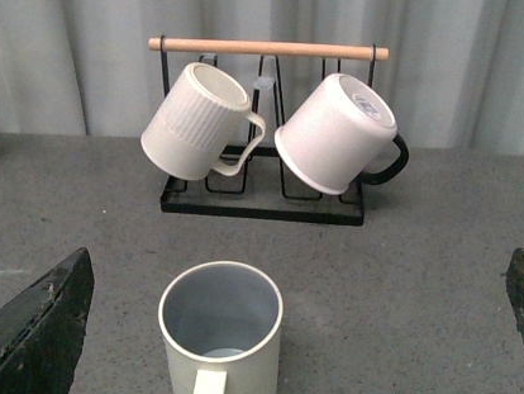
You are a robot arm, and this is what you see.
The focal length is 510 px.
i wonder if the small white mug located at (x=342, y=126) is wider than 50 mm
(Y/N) Y.
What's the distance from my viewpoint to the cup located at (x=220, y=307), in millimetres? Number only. 384
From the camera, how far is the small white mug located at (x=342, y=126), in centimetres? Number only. 45.8
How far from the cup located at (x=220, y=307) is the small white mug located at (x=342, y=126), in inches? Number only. 7.5
